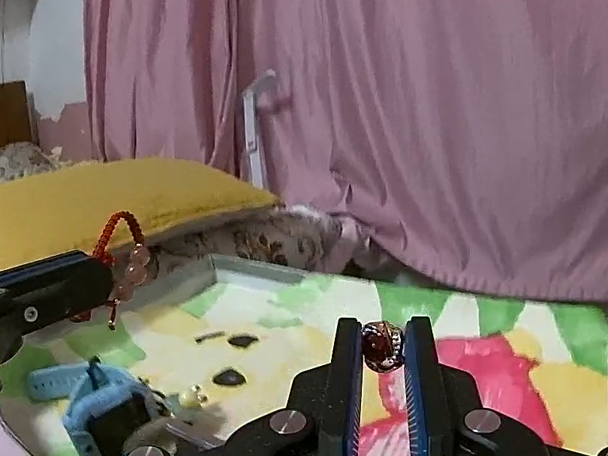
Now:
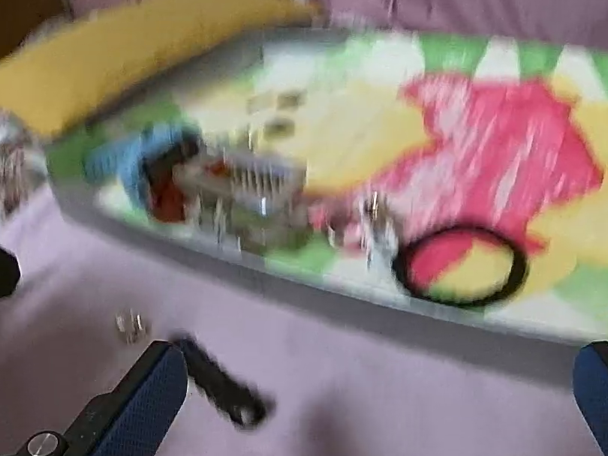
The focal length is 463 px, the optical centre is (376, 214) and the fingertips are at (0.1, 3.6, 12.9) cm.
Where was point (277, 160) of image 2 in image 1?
[227, 427]
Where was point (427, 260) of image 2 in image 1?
out of view
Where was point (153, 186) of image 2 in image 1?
[99, 446]
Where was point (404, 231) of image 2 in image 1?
out of view
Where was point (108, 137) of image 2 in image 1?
[53, 358]
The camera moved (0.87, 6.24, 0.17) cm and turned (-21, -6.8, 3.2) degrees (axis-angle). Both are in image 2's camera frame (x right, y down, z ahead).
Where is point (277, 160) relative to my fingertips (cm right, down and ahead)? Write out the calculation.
In image 1: (227, 427)
Lens distortion: too large to triangulate
Estimated depth ~ 21.6 cm
Right of the camera = (x - centre x) * depth / focal length = (277 - 376) * 21.6 / 463 = -4.6 cm
Down from the camera = (y - centre y) * depth / focal length = (160 - 214) * 21.6 / 463 = -2.5 cm
From the fingertips = (right, down, depth) - fingertips = (-4.6, -2.5, 21.6) - (0.1, 3.6, 12.9) = (-4.7, -6.1, 8.7) cm
If I closed now, would that point be between the fingertips? no
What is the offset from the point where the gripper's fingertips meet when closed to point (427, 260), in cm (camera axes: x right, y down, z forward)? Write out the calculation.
In image 1: out of view, so can't triangulate
Estimated depth ~ 19.8 cm
Right of the camera = (x - centre x) * depth / focal length = (427 - 376) * 19.8 / 463 = 2.2 cm
Down from the camera = (y - centre y) * depth / focal length = (260 - 214) * 19.8 / 463 = 2.0 cm
From the fingertips = (right, down, depth) - fingertips = (2.2, 2.0, 19.8) - (0.1, 3.6, 12.9) = (2.1, -1.6, 6.9) cm
If I closed now, would that point be between the fingertips? no
